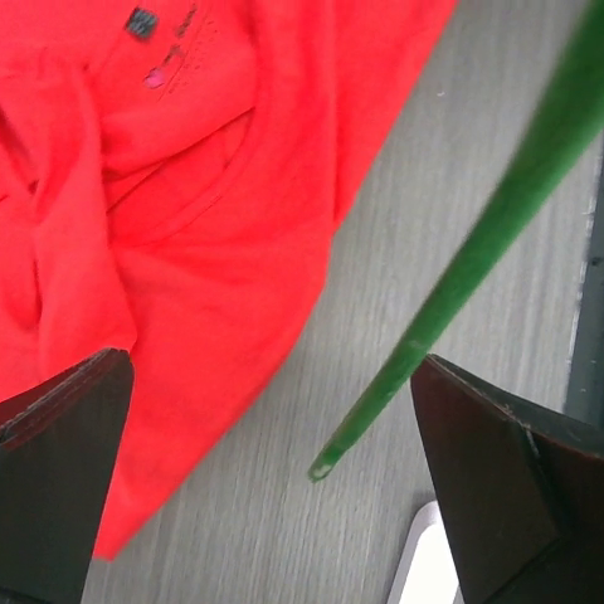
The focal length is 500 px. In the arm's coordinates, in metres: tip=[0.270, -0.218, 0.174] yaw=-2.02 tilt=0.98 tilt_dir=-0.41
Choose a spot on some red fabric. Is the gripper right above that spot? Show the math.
Red fabric: pixel (95, 188)
Spot straight below the gripper: (286, 359)
Gap right in the image ≈ -0.110 m
Gap up in the image ≈ 0.098 m
Image right, in the arm's axes = (cos(yaw), sin(yaw)) = (cos(-2.02), sin(-2.02)) = (-0.434, -0.901)
Image up, in the arm's axes = (-sin(yaw), cos(yaw)) = (0.901, -0.434)
Move = gap right × image right + gap up × image up = -0.110 × (-0.434, -0.901) + 0.098 × (0.901, -0.434) = (0.136, 0.057) m
Goal = tip + move = (0.270, -0.218) + (0.136, 0.057) = (0.406, -0.161) m
Length of the move = √(0.136² + 0.057²) = 0.147 m
Lined up (within 0.02 m)? 0.147 ≥ 0.02, so no
